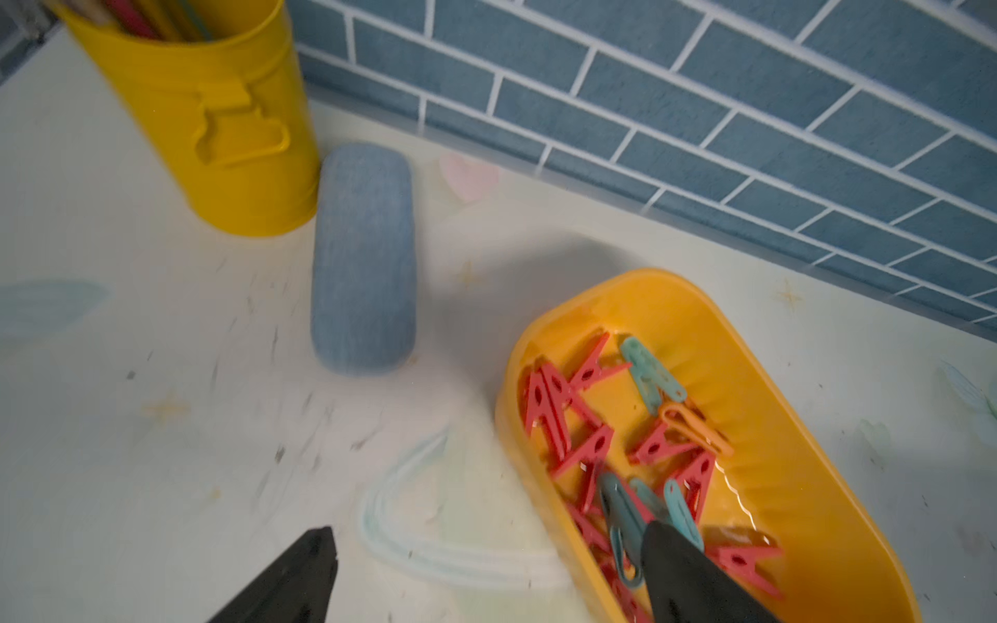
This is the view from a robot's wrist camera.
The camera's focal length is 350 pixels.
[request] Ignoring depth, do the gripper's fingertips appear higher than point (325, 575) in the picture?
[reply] yes
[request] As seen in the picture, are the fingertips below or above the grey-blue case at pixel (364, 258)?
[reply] below
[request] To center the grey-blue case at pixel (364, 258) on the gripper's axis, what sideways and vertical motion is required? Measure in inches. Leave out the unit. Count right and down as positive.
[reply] [-2.9, -1.2]
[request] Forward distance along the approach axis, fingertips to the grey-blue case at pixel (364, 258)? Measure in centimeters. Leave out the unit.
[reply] 14.6
